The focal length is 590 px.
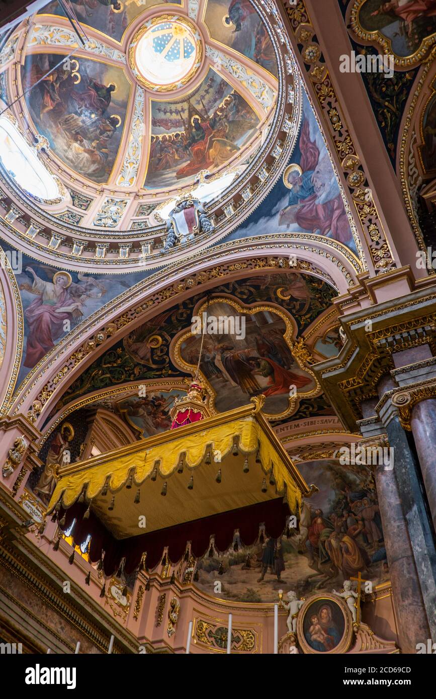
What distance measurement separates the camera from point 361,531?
10.5 meters

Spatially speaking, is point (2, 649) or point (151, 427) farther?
point (151, 427)

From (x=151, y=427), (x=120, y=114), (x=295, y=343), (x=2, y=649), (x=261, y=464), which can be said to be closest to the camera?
(x=261, y=464)

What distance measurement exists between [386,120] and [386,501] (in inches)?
172

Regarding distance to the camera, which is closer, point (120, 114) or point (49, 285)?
point (49, 285)

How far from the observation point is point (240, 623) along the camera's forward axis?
34.9 feet

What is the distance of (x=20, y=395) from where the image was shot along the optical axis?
8.64 meters

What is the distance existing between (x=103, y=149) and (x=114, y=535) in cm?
918

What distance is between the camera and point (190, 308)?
9492 millimetres

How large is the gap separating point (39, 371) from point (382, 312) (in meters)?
5.41

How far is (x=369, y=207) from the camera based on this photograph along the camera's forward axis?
22.3 feet

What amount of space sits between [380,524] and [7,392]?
669cm

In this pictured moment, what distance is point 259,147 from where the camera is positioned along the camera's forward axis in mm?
10273

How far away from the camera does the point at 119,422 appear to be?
10.7 metres

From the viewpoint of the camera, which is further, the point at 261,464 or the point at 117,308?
the point at 117,308

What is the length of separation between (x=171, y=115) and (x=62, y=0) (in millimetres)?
2965

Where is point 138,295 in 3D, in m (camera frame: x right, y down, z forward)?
(-1.28, -0.87, 9.51)

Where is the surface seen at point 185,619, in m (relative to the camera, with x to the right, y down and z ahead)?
(-0.58, 4.76, 10.39)

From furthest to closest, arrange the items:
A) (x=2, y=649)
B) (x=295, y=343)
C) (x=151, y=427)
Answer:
(x=151, y=427), (x=295, y=343), (x=2, y=649)

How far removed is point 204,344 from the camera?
9852 millimetres

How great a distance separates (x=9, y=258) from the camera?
973 cm

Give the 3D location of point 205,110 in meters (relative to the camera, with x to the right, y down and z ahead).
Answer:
(-0.26, -5.01, 12.38)

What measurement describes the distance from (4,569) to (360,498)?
6219 mm
